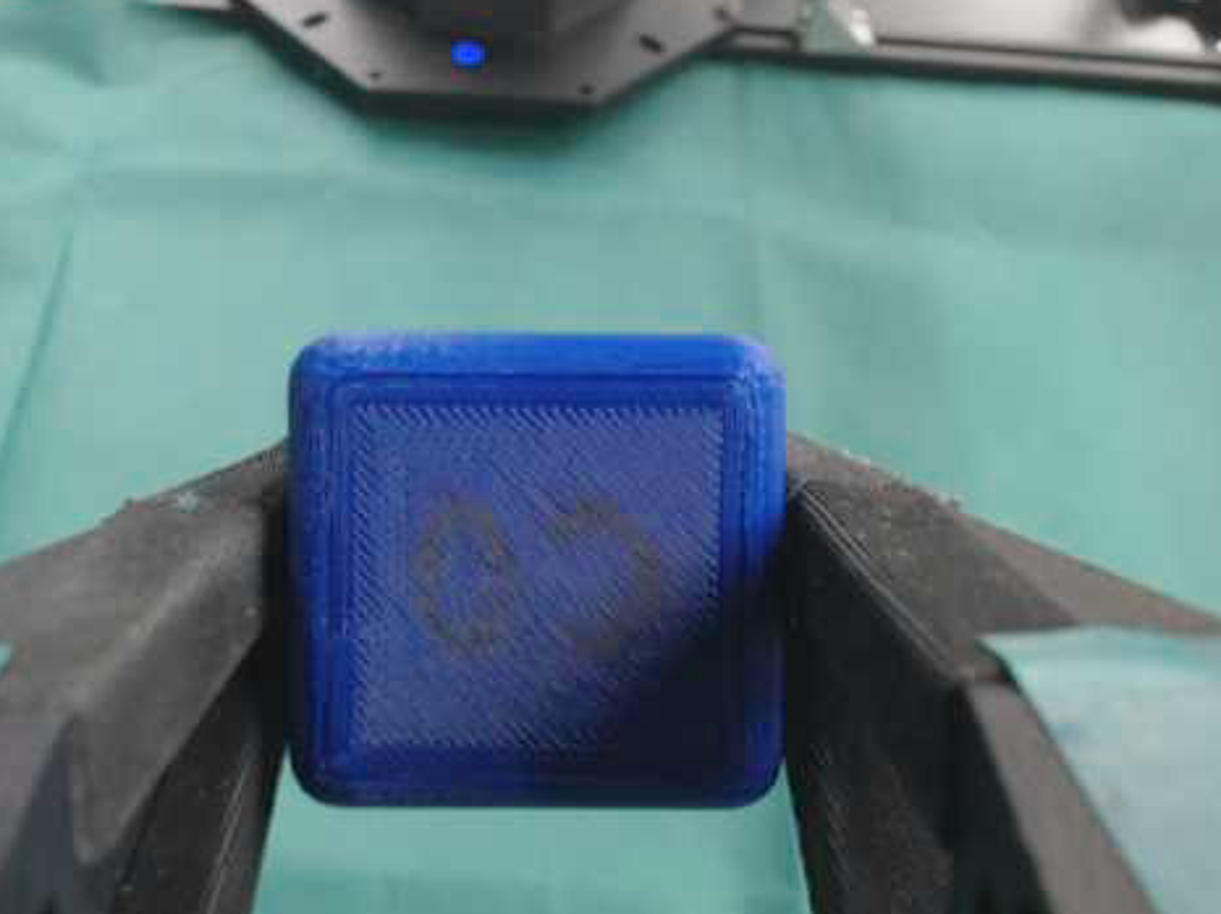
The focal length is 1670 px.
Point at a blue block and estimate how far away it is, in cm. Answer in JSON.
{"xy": [538, 519], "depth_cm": 13.1}
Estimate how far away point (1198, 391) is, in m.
0.560
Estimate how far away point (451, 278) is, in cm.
56.6
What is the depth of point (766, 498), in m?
0.131
